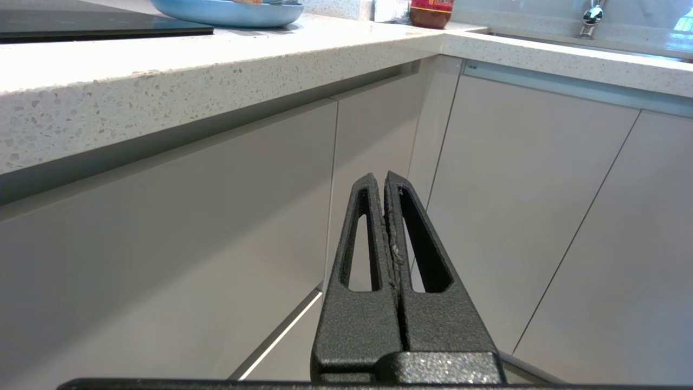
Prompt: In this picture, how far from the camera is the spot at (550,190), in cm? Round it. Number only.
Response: 72

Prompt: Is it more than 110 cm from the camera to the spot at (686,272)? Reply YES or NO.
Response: NO.

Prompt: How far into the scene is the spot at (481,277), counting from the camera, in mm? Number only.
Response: 888

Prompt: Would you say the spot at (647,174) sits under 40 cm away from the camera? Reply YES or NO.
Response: NO.

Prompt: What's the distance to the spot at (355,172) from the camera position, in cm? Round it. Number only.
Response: 58

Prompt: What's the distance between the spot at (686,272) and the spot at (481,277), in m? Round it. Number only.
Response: 0.39

